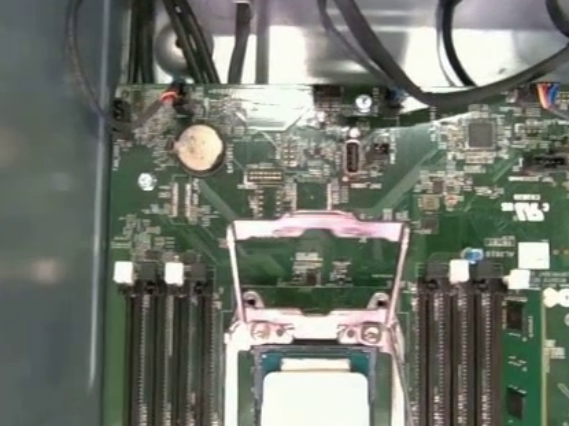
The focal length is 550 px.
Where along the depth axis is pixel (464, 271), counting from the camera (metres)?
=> 0.214 m.
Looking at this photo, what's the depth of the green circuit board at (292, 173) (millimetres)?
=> I'd say 239 mm.
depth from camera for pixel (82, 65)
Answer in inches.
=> It's about 8.7 in away.
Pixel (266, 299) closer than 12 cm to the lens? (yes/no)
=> No
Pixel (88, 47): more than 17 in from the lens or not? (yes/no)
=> No
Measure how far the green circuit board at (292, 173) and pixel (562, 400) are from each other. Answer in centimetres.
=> My estimate is 15.1 cm.
